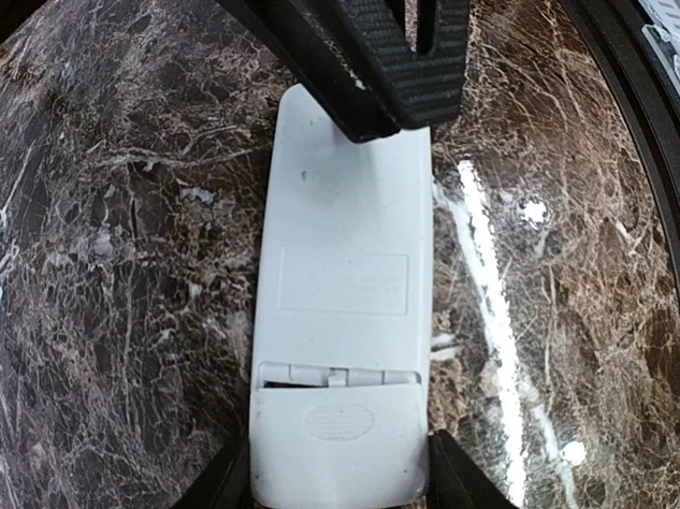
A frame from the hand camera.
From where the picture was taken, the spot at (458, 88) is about 7.1 centimetres away.
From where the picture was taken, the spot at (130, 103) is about 15.2 centimetres away.
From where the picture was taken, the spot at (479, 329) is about 11.9 centimetres away.
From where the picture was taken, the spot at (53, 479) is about 11.5 centimetres away.
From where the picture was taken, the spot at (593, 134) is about 13.1 centimetres away.
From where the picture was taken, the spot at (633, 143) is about 12.9 centimetres away.
